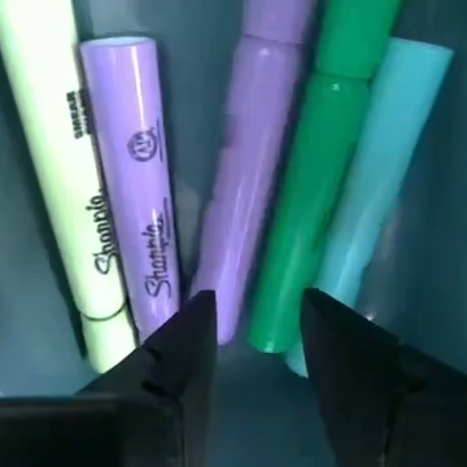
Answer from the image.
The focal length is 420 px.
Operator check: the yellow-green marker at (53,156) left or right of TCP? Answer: left
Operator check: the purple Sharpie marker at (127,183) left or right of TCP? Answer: left
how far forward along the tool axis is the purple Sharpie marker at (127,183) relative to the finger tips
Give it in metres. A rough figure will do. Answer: 0.02 m
